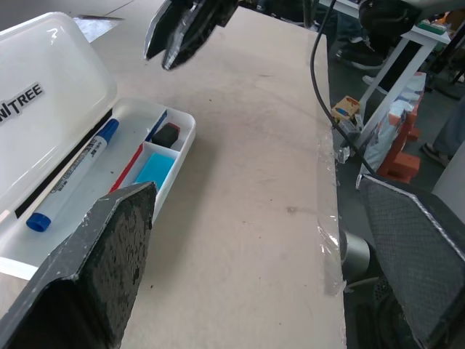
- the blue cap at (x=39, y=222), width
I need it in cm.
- Approximately 1.2 cm.
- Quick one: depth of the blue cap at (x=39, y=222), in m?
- It's roughly 0.188 m from the lens.
